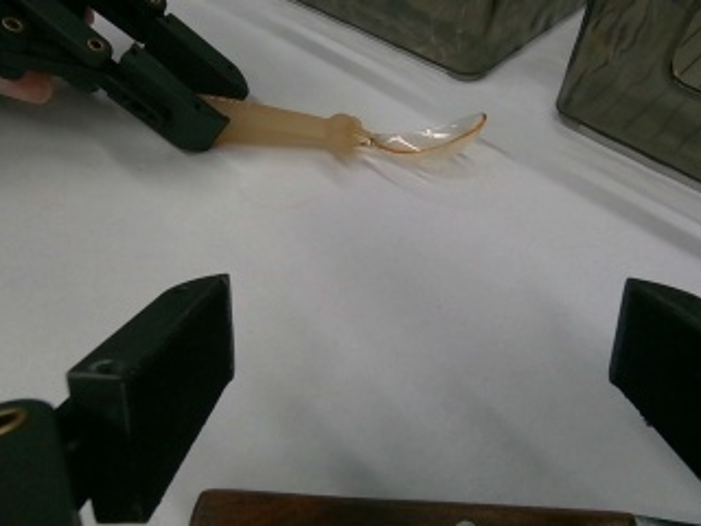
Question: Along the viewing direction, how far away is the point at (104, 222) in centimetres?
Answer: 17.9 centimetres

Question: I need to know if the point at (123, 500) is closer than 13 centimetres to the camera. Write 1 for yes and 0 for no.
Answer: 1

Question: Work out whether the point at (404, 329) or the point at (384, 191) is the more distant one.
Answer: the point at (384, 191)

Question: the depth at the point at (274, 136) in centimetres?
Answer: 19.9 centimetres

